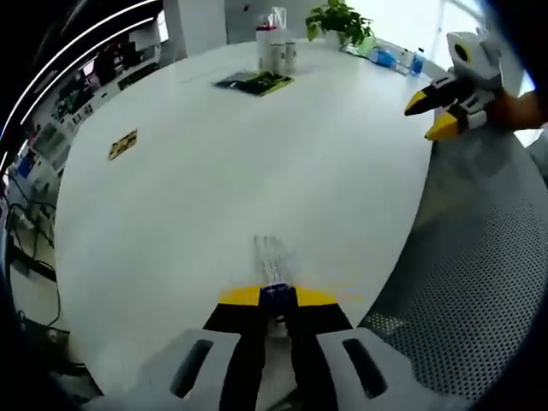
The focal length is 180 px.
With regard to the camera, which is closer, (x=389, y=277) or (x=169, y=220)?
(x=389, y=277)

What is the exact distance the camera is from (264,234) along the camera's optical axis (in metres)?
0.144

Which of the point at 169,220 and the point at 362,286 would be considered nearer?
the point at 362,286

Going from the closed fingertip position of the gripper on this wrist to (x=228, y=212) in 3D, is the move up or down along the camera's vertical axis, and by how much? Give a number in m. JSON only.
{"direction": "up", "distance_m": 0.044}

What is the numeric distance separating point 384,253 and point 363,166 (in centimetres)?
9.9

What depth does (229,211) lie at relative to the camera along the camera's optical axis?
155mm

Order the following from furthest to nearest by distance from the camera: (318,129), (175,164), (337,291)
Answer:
(318,129) → (175,164) → (337,291)

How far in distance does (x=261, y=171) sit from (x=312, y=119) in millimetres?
122

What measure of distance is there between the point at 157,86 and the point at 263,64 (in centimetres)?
37.9

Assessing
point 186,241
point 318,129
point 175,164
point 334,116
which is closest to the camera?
point 186,241

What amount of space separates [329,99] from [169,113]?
0.293 meters

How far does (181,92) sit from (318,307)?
47.4cm

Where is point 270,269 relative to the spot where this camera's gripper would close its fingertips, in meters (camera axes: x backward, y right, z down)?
(-0.004, -0.003, -0.004)

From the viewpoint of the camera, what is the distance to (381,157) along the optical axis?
19.5 cm

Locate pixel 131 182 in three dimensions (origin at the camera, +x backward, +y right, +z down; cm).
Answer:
(-17.7, -18.7, -2.9)

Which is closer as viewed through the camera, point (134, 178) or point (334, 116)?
point (134, 178)

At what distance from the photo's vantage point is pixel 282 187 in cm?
16.9

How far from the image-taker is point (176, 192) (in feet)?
0.547

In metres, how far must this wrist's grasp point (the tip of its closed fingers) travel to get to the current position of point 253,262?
0.019

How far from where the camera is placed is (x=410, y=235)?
0.141 m

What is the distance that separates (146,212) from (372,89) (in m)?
0.503

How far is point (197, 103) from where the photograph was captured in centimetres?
27.5

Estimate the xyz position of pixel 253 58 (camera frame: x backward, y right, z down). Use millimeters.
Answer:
(-466, -79, -502)

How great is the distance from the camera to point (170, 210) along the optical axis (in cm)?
15.6

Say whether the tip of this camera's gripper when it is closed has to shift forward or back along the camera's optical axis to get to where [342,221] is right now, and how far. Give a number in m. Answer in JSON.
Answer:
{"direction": "forward", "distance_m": 0.025}

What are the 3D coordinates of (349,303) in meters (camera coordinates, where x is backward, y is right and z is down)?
(-0.114, 0.054, 0.073)

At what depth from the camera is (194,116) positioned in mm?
248
